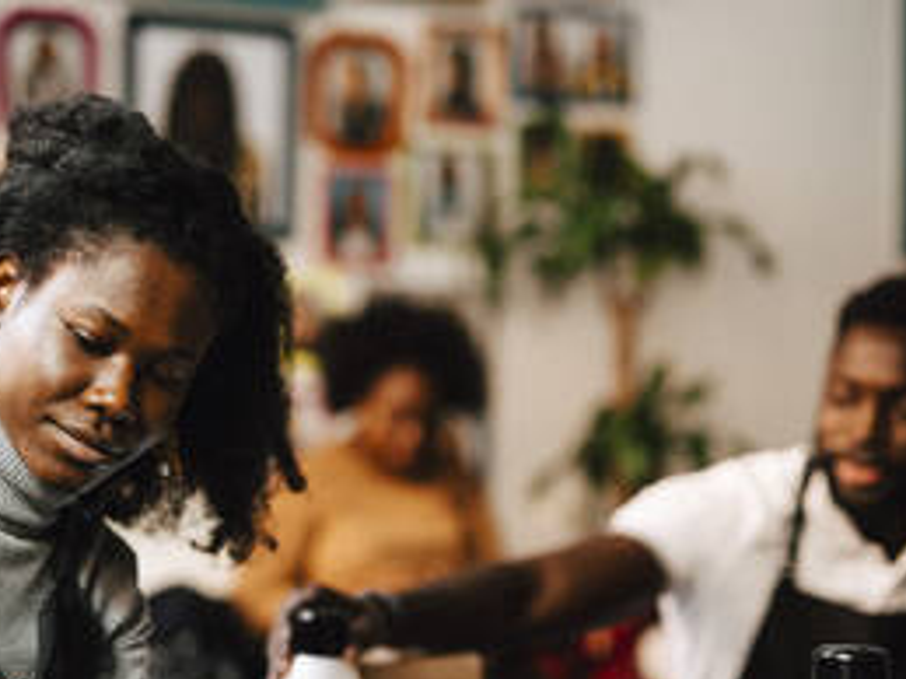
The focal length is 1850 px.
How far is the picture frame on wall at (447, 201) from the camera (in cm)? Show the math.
Endpoints: (449, 144), (449, 245)
True size ≈ 26.8 cm
Size in pixels = 245 − 144 = 101 px
Distance = focal length × true size / size in pixels = 1850 × 26.8 / 101 = 490.9 cm
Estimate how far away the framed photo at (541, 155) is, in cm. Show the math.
Endpoints: (550, 113), (525, 196)
True size ≈ 23.0 cm
Size in pixels = √((550 − 525)² + (196 − 113)²) = 87 px
Distance = focal length × true size / size in pixels = 1850 × 23.0 / 87 = 489.1 cm
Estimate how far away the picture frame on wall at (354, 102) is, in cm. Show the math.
Endpoints: (354, 32), (354, 158)
True size ≈ 33.0 cm
Size in pixels = 158 − 32 = 126 px
Distance = focal length × true size / size in pixels = 1850 × 33.0 / 126 = 484.5 cm
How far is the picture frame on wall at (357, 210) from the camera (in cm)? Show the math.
Endpoints: (356, 168), (356, 263)
True size ≈ 24.9 cm
Size in pixels = 263 − 168 = 95 px
Distance = focal length × true size / size in pixels = 1850 × 24.9 / 95 = 484.9 cm
